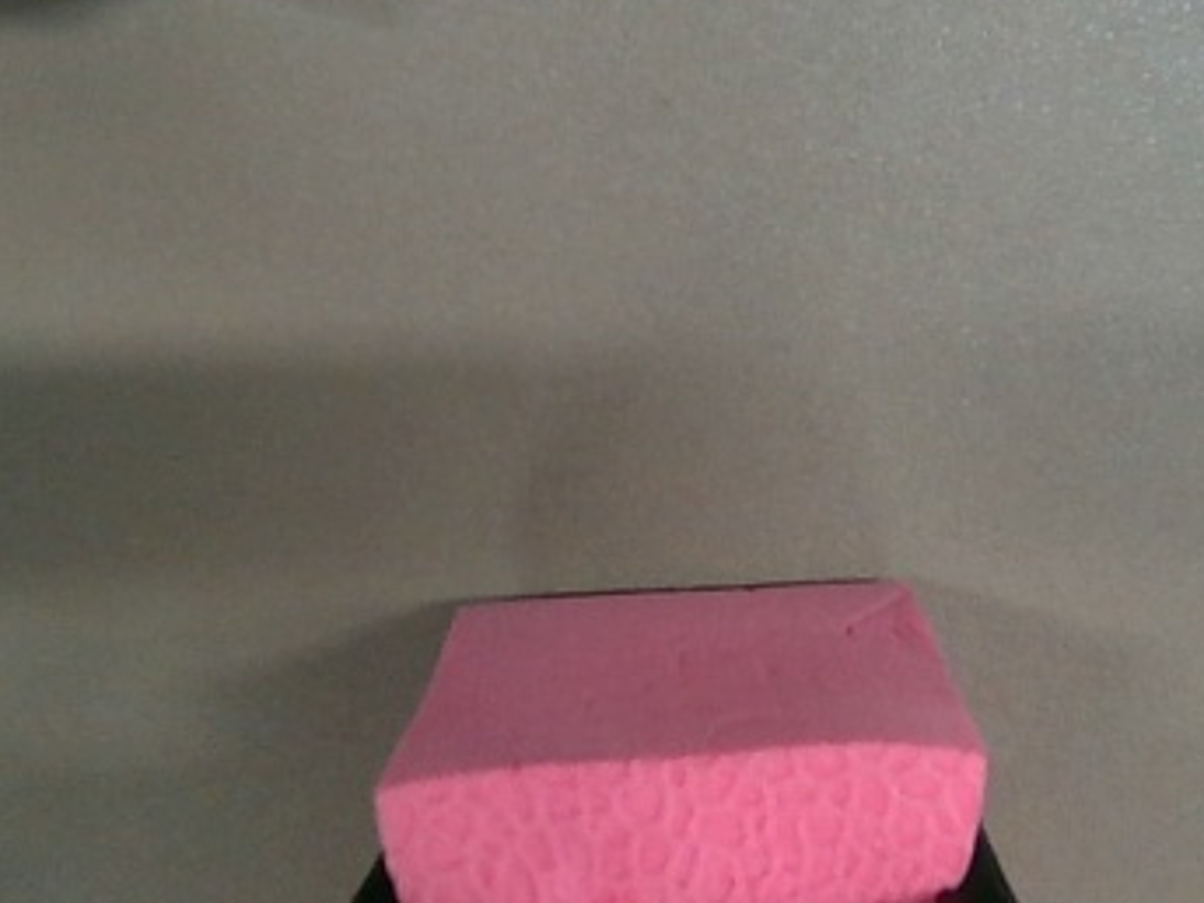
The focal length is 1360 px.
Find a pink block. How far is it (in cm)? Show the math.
Pixel: (680, 820)
Edges: (397, 882), (953, 882)
Apparent size = 953 − 397 = 556 px
Real size ≈ 5.2 cm
Depth = focal length × real size ÷ apparent size = 1360 × 5.2 ÷ 556 = 12.7 cm
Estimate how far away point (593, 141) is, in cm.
18.1
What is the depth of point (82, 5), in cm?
17.8
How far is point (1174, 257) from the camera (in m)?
0.184
